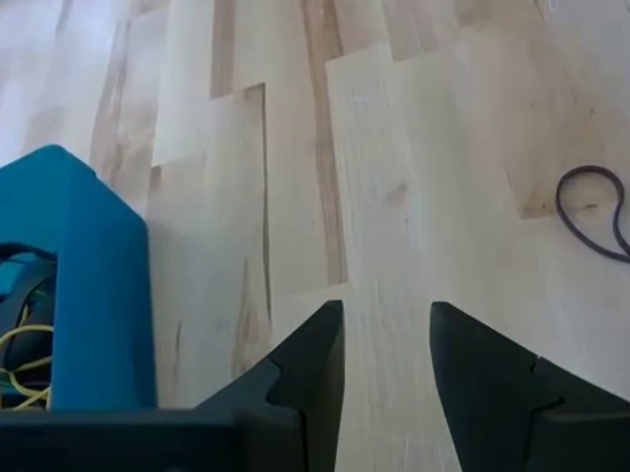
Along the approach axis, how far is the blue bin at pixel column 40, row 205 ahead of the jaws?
14.6 centimeters
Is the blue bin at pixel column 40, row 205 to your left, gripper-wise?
Yes
